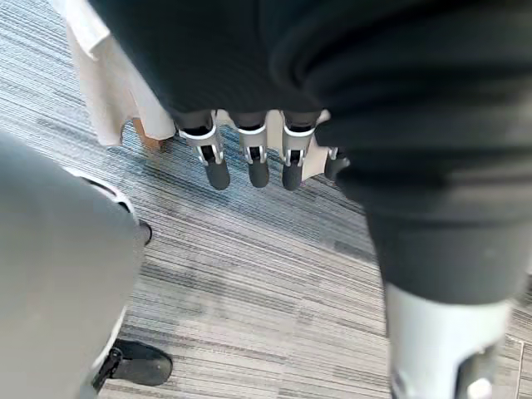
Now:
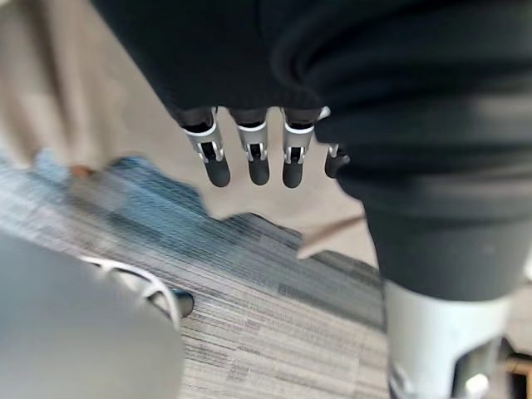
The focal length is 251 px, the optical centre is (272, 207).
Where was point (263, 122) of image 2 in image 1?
on the gripper
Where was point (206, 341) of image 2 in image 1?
[276, 291]
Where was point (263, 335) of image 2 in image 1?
[324, 287]
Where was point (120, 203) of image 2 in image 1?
[190, 172]
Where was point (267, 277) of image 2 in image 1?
[324, 235]
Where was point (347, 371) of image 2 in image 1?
hidden
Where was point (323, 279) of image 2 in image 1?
hidden
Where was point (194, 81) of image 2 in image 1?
on the gripper
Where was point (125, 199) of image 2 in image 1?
[194, 169]
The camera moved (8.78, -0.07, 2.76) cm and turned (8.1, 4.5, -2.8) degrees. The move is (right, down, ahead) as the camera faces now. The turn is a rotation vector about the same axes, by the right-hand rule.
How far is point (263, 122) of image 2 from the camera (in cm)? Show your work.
Same point in image 1: it moves with the camera, so can't triangulate
Depth by eye ≈ 13.9 cm
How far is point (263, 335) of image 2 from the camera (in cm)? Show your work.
Same point in image 1: (324, 287)
Lens distortion: small
Corrected for the turn = (324, 287) rotated by (-8.1, -4.5, 2.8) degrees = (301, 329)
Disparity in x = 301 - 263 = 38 px
Pixels from centre = 301 - 272 = 29 px
Depth = (focal length · move right - pixels from centre · move ahead) / disparity = (251 · 8.78 - 29 · 2.76) / 38 = (2203.78 - 80.04) / 38 = 2123.74 / 38 = 55.9 cm
